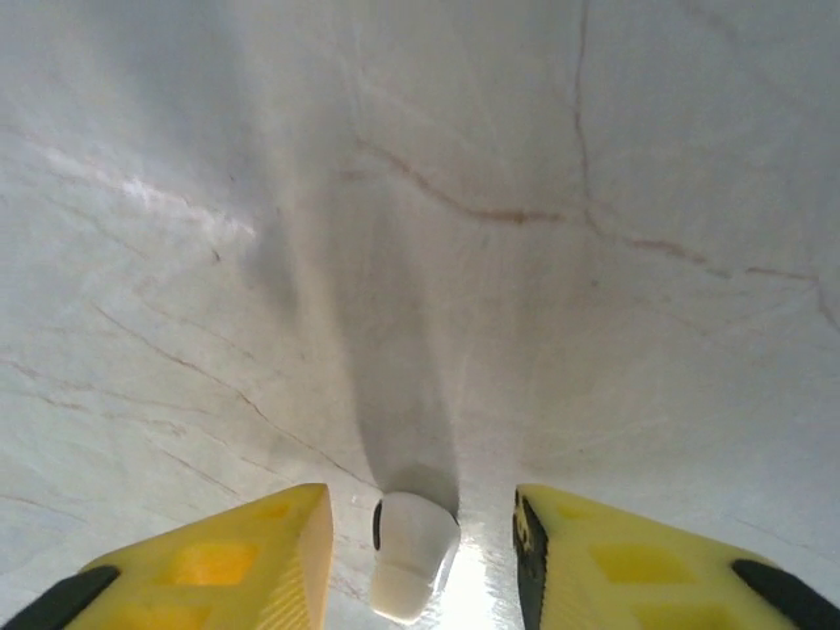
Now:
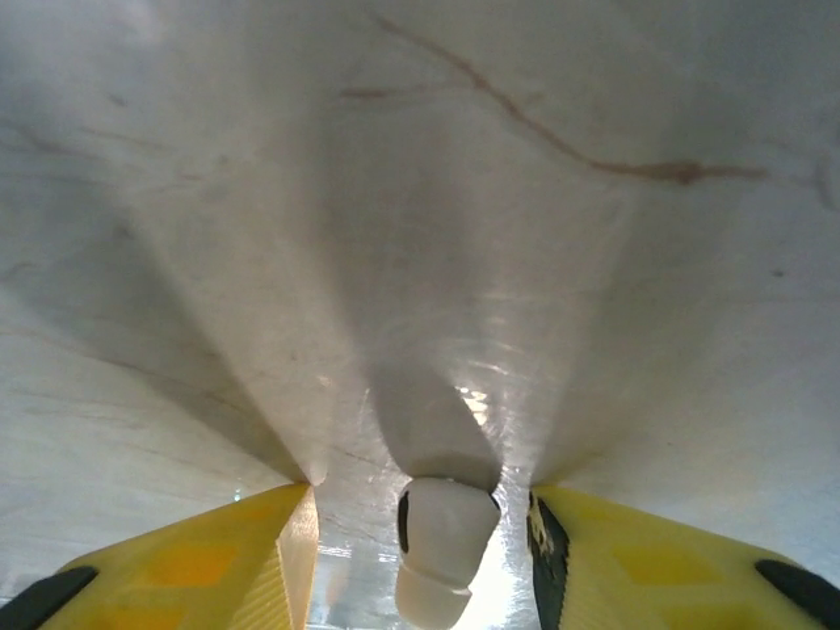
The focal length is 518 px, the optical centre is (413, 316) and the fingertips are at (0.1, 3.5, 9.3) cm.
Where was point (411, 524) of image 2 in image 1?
[384, 527]
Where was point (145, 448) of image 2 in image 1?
[181, 456]
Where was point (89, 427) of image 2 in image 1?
[144, 432]
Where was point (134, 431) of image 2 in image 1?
[177, 436]
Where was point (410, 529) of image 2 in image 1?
[382, 532]
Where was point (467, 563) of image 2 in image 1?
[433, 561]
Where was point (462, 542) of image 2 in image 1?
[428, 543]
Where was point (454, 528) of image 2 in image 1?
[421, 529]
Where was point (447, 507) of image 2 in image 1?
[414, 511]
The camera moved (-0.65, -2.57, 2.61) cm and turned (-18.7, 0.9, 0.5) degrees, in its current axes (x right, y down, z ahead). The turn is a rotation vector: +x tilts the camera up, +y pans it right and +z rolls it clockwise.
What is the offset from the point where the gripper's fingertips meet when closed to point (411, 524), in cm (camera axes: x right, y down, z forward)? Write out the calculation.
In image 1: (384, 527)
Lens distortion: small
Corrected for the turn = (384, 527) rotated by (18.7, -0.9, -0.5) degrees = (379, 348)
Parallax in y = 348 − 524 = -176 px
Pixels from centre = 348 − 316 = 32 px
Depth = (focal length × move down − pixels from centre × move ahead) ÷ parallax = (518 × (-2.57) − 32 × 2.61) ÷ (-176) = (-1331.26 − 83.52) ÷ (-176) = -1414.78 ÷ (-176) = 8.0 cm
Right of the camera = (x − centre x) × depth ÷ focal length = (411 − 413) × 8.0 ÷ 518 = 0.0 cm
Down from the camera = (y − centre y) × depth ÷ focal length = (524 − 316) × 8.0 ÷ 518 = 3.2 cm
From the fingertips = (right, down, depth) − fingertips = (0.0, 3.2, 8.0) − (0.1, 3.5, 9.3) = (-0.1, -0.3, -1.3) cm
Between the fingers? yes
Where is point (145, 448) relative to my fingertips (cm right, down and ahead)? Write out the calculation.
In image 1: (181, 456)
Lens distortion: small
Corrected for the turn = (181, 456) rotated by (18.7, -0.9, -0.5) degrees = (180, 286)
Parallax in y = 286 − 448 = -162 px
Pixels from centre = 286 − 316 = -30 px
Depth = (focal length × move down − pixels from centre × move ahead) ÷ parallax = (518 × (-2.57) − (-30) × 2.61) ÷ (-162) = (-1331.26 − (-78.3)) ÷ (-162) = -1252.96 ÷ (-162) = 7.7 cm
Right of the camera = (x − centre x) × depth ÷ focal length = (145 − 413) × 7.7 ÷ 518 = -4.0 cm
Down from the camera = (y − centre y) × depth ÷ focal length = (448 − 316) × 7.7 ÷ 518 = 2.0 cm
From the fingertips = (right, down, depth) − fingertips = (-4.0, 2.0, 7.7) − (0.1, 3.5, 9.3) = (-4.1, -1.5, -1.6) cm
Between the fingers? no
